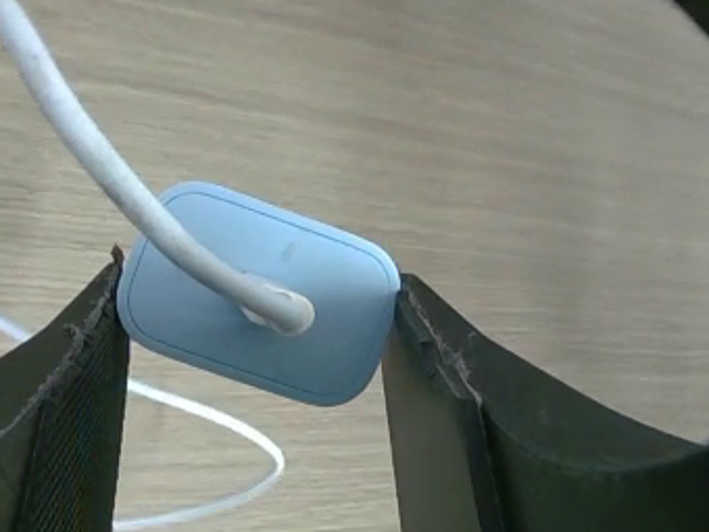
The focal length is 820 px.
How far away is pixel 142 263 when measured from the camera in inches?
4.90

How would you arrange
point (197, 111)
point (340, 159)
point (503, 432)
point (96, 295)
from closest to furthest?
point (503, 432)
point (96, 295)
point (197, 111)
point (340, 159)

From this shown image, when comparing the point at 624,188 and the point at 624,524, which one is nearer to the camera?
the point at 624,524

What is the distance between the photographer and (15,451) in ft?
0.233

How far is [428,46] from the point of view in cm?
39.4

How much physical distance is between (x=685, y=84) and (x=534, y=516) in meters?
0.501

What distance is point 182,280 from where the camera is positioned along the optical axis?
12.6 cm

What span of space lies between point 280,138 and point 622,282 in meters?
0.244

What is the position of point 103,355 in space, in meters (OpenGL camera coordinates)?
(-0.034, -0.012, -0.110)

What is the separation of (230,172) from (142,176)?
0.128 ft

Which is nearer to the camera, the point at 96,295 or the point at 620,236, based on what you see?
the point at 96,295

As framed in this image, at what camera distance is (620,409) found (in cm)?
50.6

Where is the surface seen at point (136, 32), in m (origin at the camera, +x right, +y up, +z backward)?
(-0.086, 0.092, -0.310)

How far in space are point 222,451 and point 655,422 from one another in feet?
0.967

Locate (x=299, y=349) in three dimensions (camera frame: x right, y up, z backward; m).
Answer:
(-0.009, -0.013, -0.129)

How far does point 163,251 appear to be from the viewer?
118 mm

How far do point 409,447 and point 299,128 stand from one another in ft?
0.842

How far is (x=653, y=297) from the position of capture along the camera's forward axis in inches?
20.25

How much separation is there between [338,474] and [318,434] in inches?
0.92

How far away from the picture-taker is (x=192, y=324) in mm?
126

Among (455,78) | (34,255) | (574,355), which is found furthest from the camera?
(574,355)

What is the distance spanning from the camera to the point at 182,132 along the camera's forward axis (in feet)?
1.070

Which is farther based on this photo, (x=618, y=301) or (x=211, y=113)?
(x=618, y=301)
